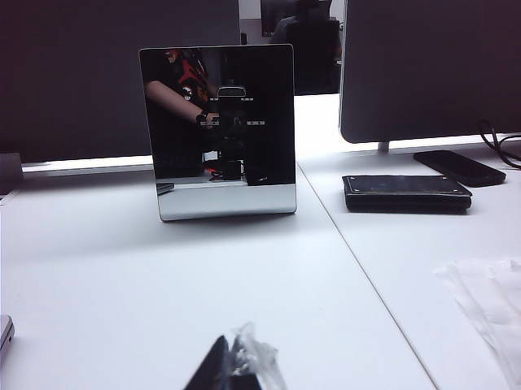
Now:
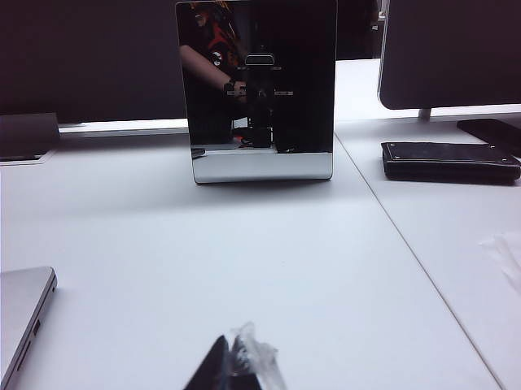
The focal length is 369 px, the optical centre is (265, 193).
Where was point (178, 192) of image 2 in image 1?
[145, 230]
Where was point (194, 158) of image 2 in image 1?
[161, 194]
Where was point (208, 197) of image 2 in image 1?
[176, 234]
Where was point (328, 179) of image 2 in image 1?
[293, 212]
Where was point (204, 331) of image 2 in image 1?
[168, 375]
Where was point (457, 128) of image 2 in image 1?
[413, 160]
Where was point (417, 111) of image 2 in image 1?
[376, 144]
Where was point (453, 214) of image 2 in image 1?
[409, 243]
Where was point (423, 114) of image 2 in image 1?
[382, 146]
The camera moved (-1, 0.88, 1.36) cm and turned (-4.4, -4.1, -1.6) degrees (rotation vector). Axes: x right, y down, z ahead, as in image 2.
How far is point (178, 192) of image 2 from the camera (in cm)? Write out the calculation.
Match in image 1: (145, 230)
Lens distortion: small
Without the rotation = (145, 230) rotated by (4.4, 4.1, 1.6) degrees = (173, 198)
Disparity in y = 198 − 192 = 6 px, too small to triangulate
Estimated depth ≈ 50.9 cm
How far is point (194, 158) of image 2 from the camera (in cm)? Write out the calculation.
Match in image 1: (161, 194)
Lens distortion: small
Without the rotation = (161, 194) rotated by (4.4, 4.1, 1.6) degrees = (189, 163)
Disparity in x = 189 − 194 = -5 px, too small to triangulate
Estimated depth ≈ 51.3 cm
